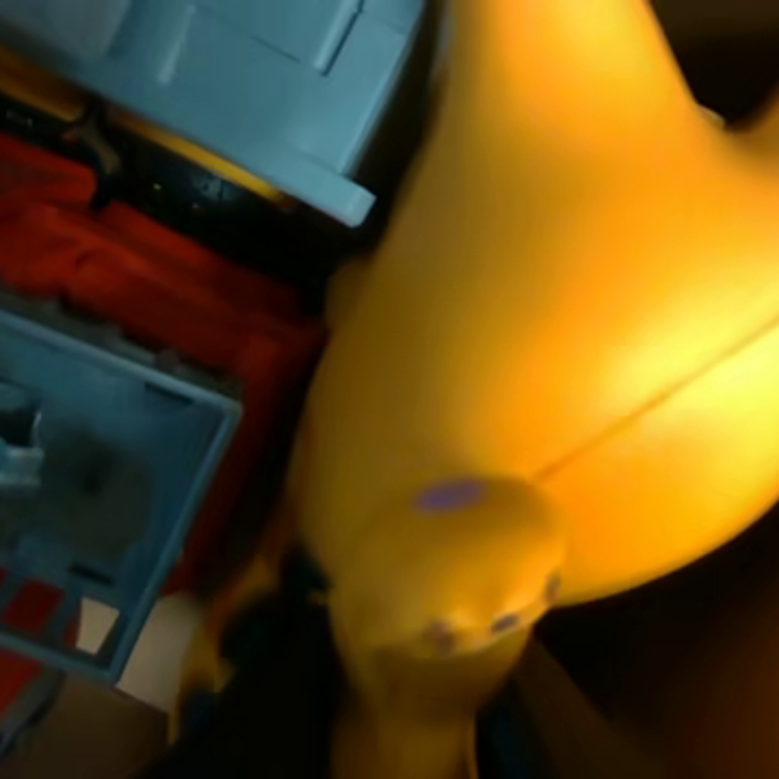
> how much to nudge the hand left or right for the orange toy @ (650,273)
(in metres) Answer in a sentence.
In the left-right direction, the orange toy @ (650,273) is displaced from the claw by 0.027 m right.
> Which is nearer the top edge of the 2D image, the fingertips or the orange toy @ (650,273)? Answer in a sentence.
The orange toy @ (650,273) is nearer the top of the 2D image than the fingertips.
